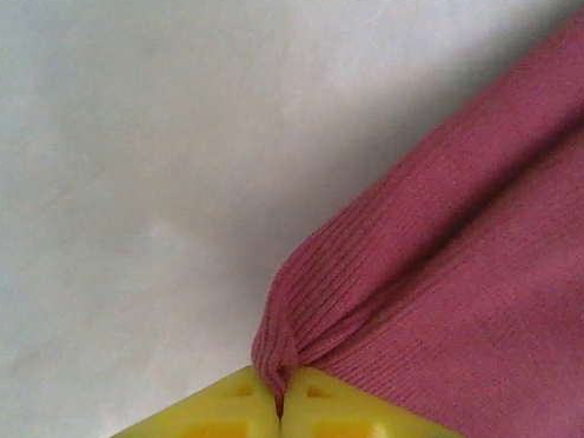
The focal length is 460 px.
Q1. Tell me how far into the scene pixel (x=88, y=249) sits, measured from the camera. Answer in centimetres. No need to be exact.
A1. approximately 10 centimetres

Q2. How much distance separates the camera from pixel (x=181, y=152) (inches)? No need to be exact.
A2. approximately 4 inches

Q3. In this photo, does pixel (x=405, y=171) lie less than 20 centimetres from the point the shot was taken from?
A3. yes

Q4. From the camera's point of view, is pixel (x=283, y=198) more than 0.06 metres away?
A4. yes

